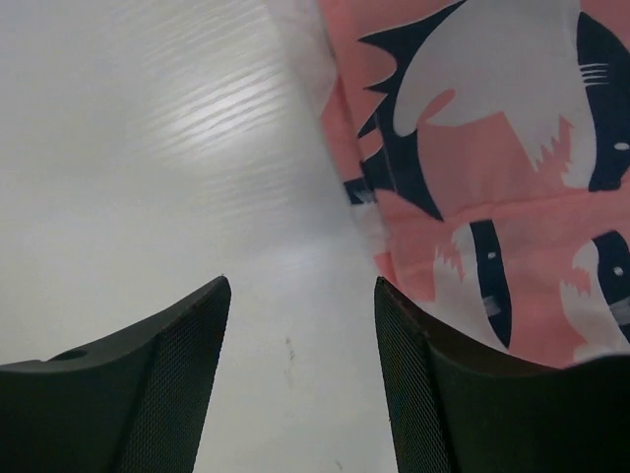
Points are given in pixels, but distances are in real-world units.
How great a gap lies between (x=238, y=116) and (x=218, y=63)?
2.5 cm

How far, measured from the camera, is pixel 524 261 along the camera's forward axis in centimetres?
19.6

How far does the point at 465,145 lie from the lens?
0.175 meters

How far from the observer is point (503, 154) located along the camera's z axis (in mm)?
174

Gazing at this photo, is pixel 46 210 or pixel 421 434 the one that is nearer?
pixel 421 434

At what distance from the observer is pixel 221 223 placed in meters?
0.212

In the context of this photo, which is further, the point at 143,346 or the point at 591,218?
the point at 591,218

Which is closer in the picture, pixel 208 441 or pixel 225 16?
pixel 225 16

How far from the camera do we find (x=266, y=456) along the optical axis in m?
0.317

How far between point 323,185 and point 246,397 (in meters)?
0.178

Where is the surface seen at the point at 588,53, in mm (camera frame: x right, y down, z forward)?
(111, -74, 153)

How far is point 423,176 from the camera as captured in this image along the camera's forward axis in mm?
184

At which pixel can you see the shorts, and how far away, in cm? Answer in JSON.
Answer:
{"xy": [492, 177], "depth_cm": 18.0}

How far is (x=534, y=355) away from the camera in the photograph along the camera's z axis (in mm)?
221

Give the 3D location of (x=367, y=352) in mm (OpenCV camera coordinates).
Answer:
(34, 75, 248)

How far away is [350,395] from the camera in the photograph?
27.0cm

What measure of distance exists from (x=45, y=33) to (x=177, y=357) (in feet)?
0.561
